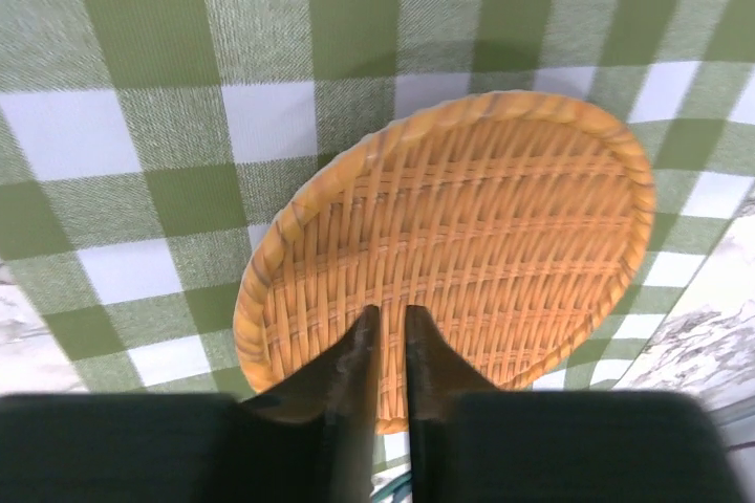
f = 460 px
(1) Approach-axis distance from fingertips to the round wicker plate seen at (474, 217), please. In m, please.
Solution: 0.040 metres.
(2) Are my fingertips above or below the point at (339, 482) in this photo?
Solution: Above.
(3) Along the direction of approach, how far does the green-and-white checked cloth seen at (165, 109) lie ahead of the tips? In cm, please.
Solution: 2.7 centimetres.
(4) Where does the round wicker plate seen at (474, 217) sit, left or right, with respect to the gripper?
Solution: Right.
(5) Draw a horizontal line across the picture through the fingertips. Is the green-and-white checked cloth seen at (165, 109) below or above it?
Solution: Above.
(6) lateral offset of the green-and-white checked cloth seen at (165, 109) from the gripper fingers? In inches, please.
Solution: Left: 2.4 inches.
